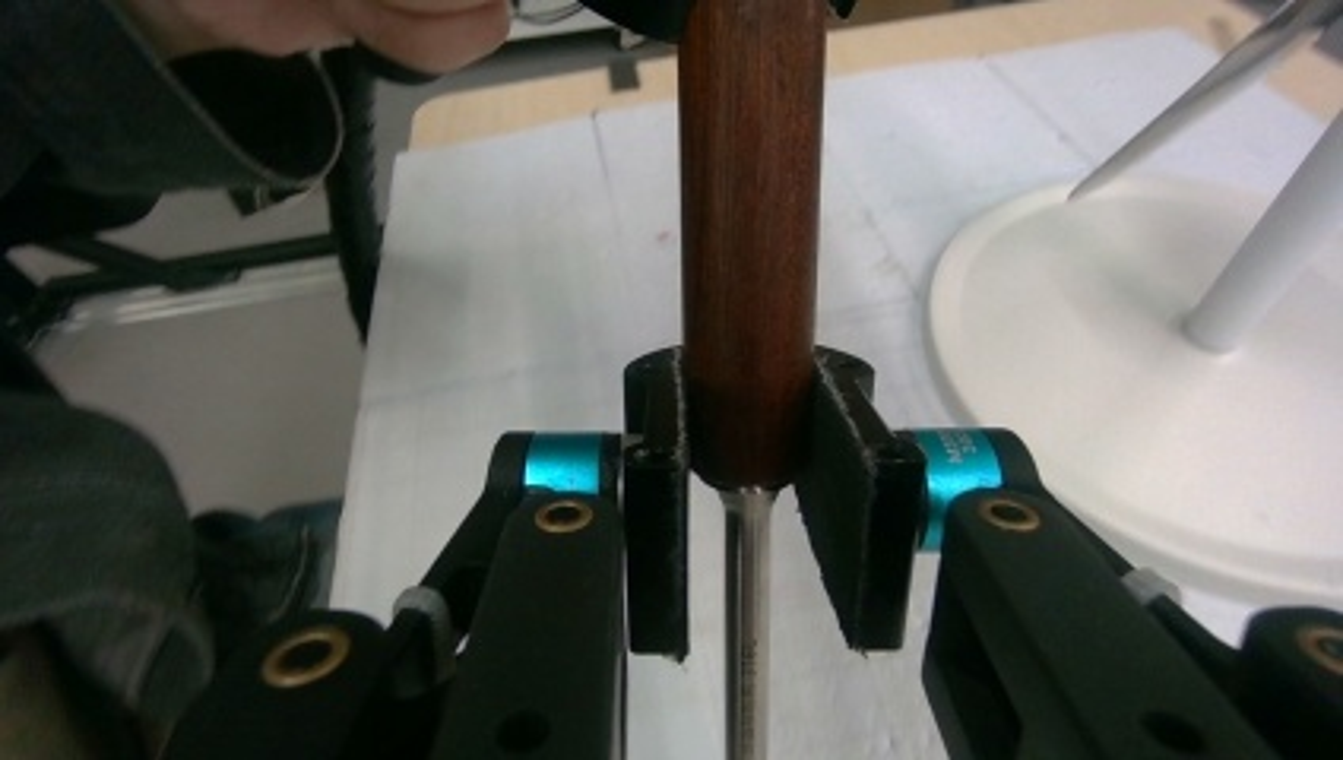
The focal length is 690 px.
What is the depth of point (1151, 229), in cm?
30.7
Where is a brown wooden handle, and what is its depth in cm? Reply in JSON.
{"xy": [752, 42], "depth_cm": 7.7}
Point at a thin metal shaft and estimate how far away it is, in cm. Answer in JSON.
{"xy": [749, 501], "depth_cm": 9.3}
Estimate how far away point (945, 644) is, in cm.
7.2
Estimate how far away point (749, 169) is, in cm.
8.1
